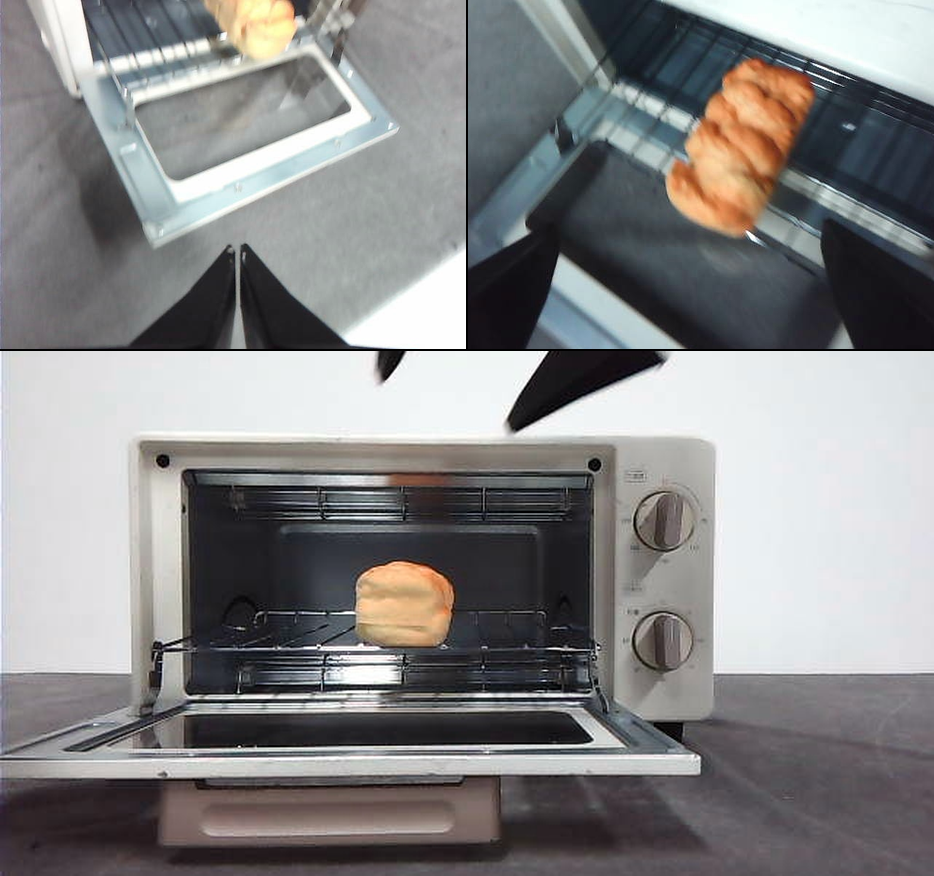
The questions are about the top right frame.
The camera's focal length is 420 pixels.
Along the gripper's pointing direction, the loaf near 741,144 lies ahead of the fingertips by 4in.
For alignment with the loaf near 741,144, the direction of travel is right.
